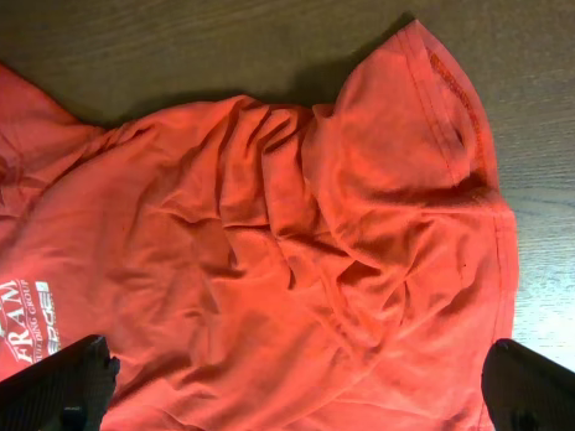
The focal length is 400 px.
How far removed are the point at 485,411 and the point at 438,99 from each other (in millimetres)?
262

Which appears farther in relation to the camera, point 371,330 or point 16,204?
point 16,204

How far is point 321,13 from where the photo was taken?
0.28m

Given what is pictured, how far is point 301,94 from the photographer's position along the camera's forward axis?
300mm

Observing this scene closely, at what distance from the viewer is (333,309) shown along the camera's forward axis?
0.32m

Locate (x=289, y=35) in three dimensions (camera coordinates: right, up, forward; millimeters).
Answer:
(2, 131, 289)

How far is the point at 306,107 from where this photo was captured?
301 millimetres

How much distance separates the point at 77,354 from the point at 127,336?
0.34 metres

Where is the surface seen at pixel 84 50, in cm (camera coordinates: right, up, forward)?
(-16.3, 13.4, 32.5)

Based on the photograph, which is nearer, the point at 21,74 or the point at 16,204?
the point at 21,74

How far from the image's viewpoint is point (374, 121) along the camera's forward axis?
0.28 meters

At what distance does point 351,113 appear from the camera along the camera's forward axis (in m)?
0.27

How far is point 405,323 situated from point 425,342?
26 mm

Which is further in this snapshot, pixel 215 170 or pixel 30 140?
pixel 30 140

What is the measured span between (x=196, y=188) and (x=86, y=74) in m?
0.13

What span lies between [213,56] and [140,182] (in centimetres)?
12.1

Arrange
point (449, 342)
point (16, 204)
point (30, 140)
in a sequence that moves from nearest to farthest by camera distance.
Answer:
point (449, 342) < point (30, 140) < point (16, 204)

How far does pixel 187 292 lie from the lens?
0.36 meters

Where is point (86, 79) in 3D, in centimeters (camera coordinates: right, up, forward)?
(-16.5, 11.2, 33.2)

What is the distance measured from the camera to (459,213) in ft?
0.94

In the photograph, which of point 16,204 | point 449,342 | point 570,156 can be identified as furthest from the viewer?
point 16,204

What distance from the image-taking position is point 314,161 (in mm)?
276

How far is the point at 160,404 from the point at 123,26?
35.4 cm
